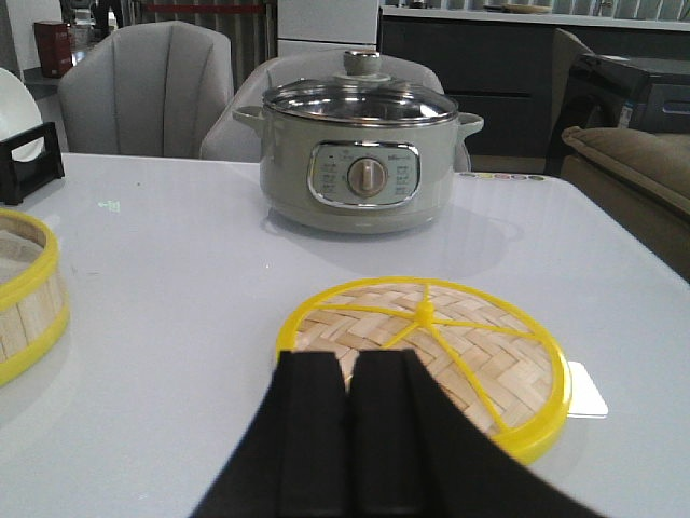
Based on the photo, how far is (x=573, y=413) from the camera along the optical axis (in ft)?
1.238

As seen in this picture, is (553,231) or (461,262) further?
(553,231)

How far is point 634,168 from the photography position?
53.50 inches

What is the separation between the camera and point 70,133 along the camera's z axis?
140.7cm

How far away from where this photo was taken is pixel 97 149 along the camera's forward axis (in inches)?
57.05

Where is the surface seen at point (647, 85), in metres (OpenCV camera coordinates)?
(0.943, -0.495, 1.652)

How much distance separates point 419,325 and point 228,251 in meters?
0.264

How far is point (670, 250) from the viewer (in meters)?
1.198

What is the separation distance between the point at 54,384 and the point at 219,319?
0.432 feet

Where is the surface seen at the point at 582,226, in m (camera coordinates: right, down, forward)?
(0.316, -0.027, 0.702)

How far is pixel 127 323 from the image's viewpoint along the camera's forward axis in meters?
0.450

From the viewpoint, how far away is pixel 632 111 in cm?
169.7

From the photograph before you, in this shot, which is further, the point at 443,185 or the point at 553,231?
the point at 553,231

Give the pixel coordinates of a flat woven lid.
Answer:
[424,354]

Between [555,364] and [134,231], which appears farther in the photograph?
[134,231]

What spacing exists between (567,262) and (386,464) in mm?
571

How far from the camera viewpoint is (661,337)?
18.63 inches

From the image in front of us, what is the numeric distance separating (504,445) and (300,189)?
14.08 inches
